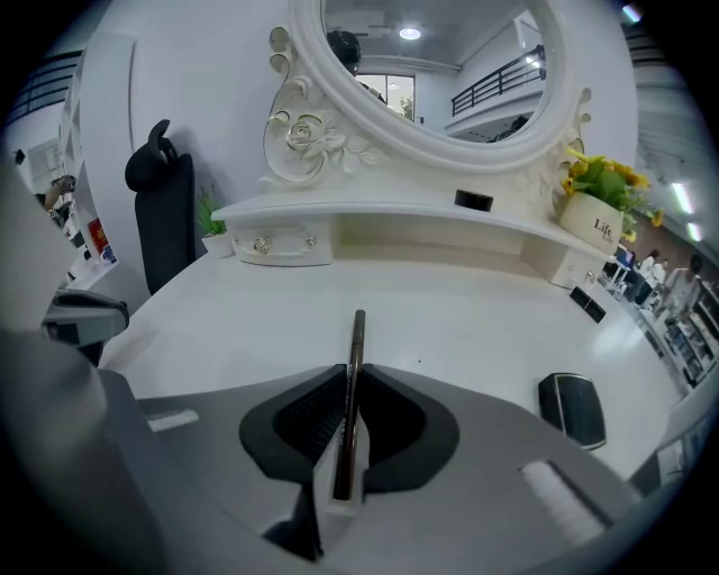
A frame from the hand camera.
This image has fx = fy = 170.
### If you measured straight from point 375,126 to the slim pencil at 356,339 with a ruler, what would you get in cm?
29.2 centimetres

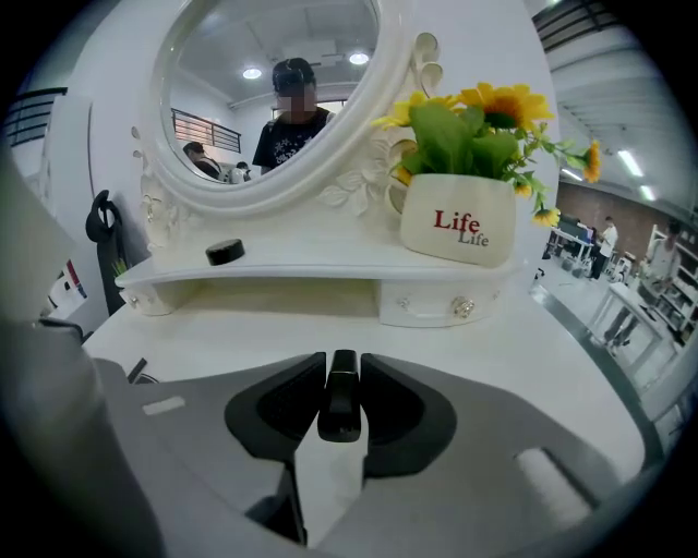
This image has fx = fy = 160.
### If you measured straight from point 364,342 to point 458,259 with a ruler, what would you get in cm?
13.1 centimetres

